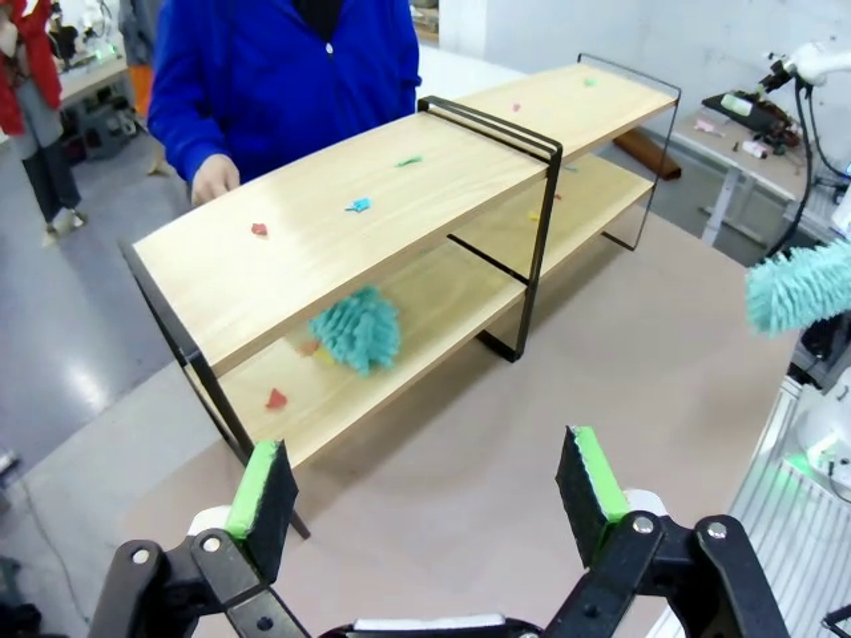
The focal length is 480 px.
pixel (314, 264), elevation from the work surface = 341 mm.
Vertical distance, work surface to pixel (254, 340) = 336 mm.
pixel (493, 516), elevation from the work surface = 0 mm.
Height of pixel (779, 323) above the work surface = 242 mm.
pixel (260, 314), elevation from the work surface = 339 mm.
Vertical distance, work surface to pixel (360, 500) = 0 mm.
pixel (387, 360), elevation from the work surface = 168 mm.
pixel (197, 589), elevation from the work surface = 487 mm.
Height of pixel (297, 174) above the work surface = 342 mm.
